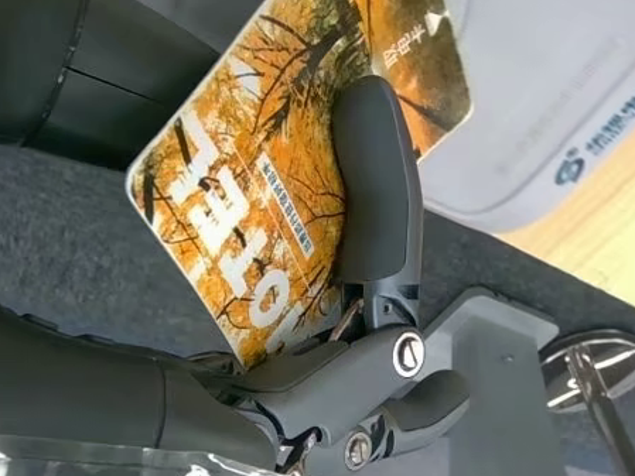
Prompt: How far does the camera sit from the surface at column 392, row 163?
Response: It's about 12.4 cm away.

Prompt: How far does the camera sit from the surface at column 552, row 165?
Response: It's about 16.6 cm away.

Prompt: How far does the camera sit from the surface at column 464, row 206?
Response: It's about 17.2 cm away.

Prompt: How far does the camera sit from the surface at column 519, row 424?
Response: It's about 134.3 cm away.

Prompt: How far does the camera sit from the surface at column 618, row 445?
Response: It's about 157.5 cm away.

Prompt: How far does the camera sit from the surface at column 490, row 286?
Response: It's about 152.2 cm away.

